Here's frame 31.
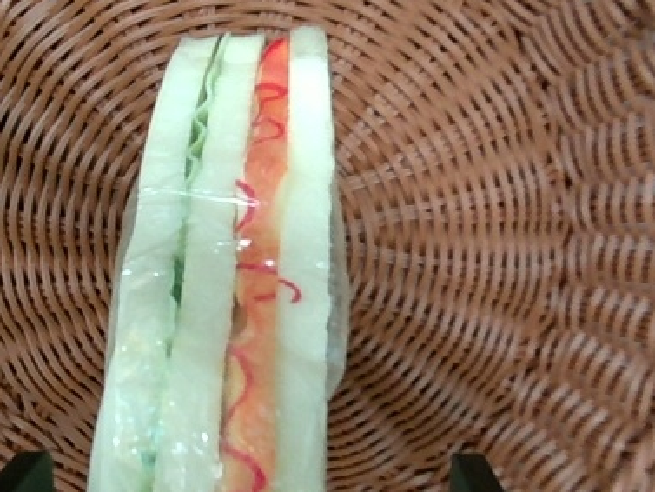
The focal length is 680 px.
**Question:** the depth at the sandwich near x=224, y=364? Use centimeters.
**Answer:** 14.5 centimetres

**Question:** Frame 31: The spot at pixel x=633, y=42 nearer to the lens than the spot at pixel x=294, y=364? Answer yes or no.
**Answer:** no

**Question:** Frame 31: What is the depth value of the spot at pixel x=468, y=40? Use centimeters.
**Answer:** 22.1 centimetres

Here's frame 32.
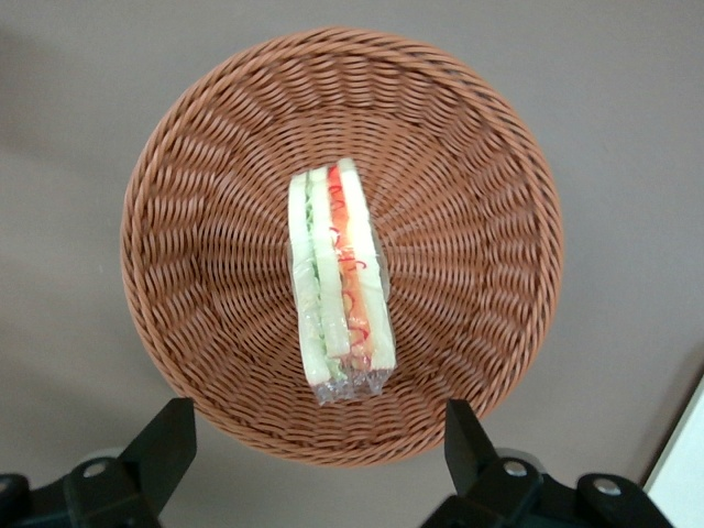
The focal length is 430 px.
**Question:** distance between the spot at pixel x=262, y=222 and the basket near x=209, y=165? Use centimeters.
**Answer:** 5.4 centimetres

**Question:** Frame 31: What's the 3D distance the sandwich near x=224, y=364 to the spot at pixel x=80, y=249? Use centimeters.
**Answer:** 11.4 centimetres

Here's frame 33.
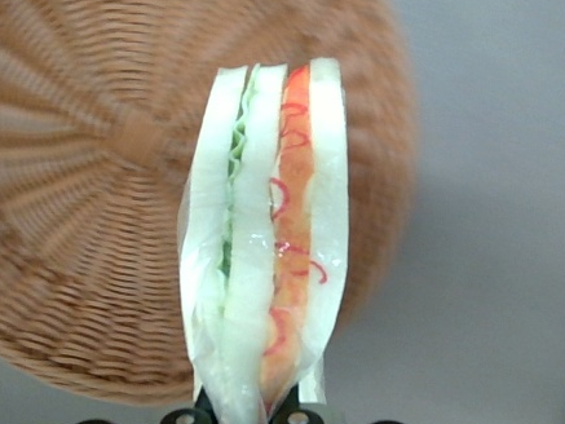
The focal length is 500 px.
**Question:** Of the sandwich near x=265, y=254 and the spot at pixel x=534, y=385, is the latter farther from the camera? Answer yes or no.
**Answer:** yes

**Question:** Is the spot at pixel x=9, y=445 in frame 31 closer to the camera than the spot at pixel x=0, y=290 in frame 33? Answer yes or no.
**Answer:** yes

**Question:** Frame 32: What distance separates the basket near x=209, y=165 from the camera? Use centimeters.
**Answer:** 30.2 centimetres

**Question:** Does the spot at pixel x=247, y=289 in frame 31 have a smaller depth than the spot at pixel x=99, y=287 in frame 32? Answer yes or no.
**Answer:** yes

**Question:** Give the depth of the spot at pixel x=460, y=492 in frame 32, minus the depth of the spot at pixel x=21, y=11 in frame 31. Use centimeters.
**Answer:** -9.1 centimetres

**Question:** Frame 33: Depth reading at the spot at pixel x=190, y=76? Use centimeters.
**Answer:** 28.0 centimetres

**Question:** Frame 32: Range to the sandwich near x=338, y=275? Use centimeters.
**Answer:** 23.9 centimetres

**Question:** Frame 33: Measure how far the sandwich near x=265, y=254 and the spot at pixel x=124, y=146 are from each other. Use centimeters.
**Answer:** 19.1 centimetres

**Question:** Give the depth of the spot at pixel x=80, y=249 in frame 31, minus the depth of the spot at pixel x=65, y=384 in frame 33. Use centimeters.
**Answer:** -5.5 centimetres

